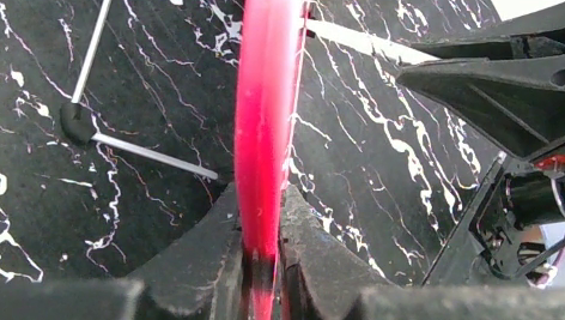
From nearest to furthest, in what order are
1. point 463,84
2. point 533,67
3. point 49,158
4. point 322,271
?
1. point 322,271
2. point 533,67
3. point 463,84
4. point 49,158

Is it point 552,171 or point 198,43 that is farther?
point 198,43

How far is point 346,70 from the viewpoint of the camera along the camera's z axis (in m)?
0.47

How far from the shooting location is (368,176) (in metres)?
0.46

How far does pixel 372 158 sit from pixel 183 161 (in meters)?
0.20

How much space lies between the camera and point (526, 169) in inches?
24.21

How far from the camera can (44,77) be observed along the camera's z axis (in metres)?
0.29

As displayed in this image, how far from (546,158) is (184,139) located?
0.21m

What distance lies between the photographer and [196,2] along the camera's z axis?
375mm

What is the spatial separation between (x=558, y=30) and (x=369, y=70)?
0.27 meters

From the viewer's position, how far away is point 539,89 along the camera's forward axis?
0.766 ft

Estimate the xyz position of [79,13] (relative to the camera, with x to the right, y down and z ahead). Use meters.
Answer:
(-0.125, -0.090, 0.310)

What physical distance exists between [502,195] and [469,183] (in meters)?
0.05

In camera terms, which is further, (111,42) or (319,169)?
(319,169)

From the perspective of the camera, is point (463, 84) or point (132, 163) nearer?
point (463, 84)

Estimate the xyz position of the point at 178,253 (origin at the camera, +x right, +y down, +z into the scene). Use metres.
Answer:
(-0.019, 0.017, 0.093)

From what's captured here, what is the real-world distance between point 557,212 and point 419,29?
250 mm

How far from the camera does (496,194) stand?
0.59 meters

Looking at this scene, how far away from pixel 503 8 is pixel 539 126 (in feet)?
1.94

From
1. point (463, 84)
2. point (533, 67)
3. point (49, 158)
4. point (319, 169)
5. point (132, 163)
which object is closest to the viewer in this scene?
point (533, 67)

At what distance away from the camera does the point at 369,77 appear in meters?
0.49

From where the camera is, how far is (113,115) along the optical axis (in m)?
0.31

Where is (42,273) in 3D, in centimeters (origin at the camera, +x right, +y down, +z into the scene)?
(-12.3, 5.8, 26.4)
